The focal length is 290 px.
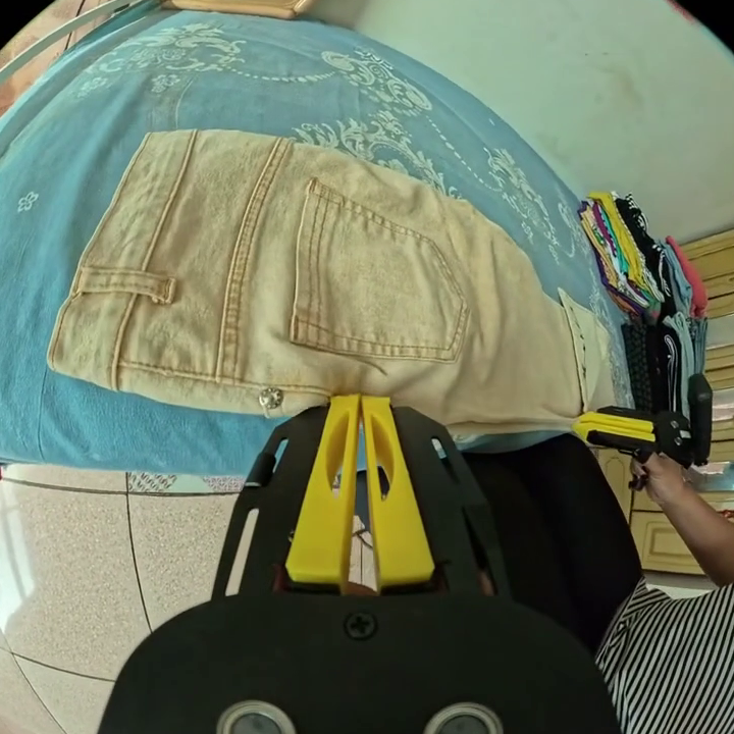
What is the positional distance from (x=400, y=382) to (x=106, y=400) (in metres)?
0.229

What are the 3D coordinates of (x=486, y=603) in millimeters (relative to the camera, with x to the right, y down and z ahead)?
(26, 48, 43)

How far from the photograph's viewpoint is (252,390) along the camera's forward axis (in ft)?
0.556

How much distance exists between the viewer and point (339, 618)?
4.1cm

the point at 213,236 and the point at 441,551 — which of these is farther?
the point at 213,236

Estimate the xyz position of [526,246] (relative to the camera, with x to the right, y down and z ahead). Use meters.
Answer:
(0.334, -0.264, 0.532)

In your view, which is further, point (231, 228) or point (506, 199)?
point (506, 199)

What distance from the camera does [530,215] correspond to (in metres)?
0.608

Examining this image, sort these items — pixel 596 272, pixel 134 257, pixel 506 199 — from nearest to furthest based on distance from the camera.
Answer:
pixel 134 257
pixel 506 199
pixel 596 272

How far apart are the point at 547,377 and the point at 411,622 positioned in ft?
1.619

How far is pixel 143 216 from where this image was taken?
153 millimetres

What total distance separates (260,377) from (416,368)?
134 millimetres

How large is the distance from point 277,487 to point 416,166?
19.60 inches

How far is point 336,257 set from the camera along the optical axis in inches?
9.80

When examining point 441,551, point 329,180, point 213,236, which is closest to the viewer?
point 441,551

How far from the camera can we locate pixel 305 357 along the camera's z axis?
0.628 feet

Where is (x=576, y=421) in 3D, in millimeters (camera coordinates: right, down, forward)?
(389, 88, 442)

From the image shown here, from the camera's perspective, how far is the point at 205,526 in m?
0.634

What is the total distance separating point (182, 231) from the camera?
17.3 centimetres

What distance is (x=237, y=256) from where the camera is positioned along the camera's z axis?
0.643ft

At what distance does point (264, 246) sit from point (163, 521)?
30.68 inches

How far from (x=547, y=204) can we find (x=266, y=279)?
37.46 inches

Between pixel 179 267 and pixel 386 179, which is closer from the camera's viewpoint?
pixel 179 267
